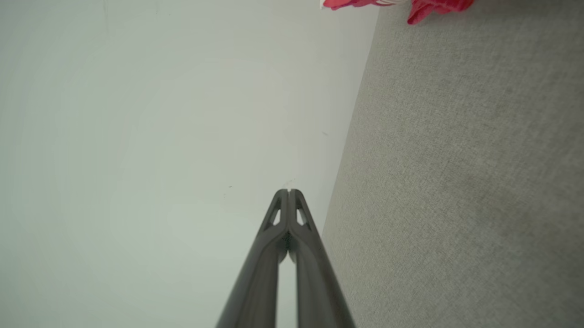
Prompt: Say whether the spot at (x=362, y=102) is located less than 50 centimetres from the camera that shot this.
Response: yep

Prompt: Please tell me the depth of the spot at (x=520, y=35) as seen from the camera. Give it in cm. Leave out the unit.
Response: 11.0

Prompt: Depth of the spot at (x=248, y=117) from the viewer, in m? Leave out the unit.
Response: 0.562

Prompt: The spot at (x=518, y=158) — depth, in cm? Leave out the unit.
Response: 11.3

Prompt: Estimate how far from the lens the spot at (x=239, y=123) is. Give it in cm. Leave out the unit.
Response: 56.8

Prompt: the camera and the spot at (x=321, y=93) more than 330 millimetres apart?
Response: yep

